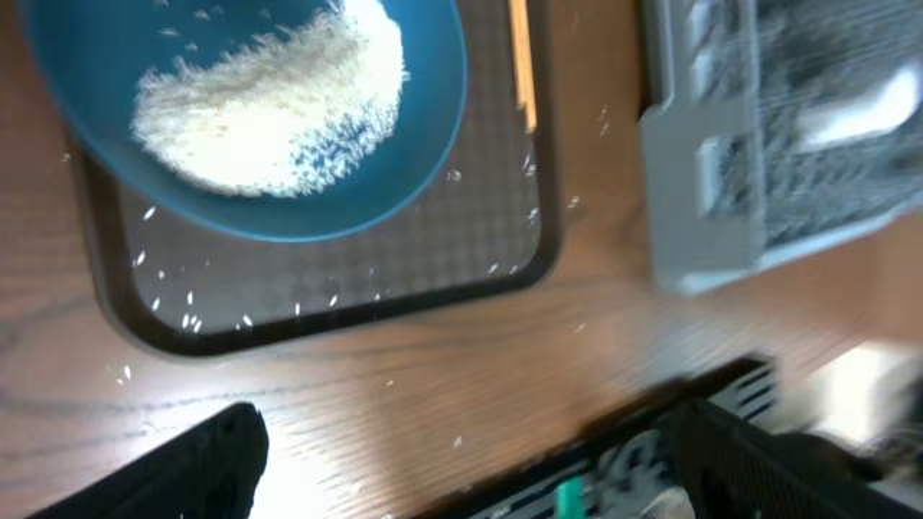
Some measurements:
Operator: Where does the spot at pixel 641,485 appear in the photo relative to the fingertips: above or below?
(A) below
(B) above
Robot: A
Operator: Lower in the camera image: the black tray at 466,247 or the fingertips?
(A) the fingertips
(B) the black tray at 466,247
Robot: A
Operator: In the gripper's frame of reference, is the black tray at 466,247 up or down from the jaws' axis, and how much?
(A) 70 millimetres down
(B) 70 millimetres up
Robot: A
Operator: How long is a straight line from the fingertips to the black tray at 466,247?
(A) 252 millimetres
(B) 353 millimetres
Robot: A
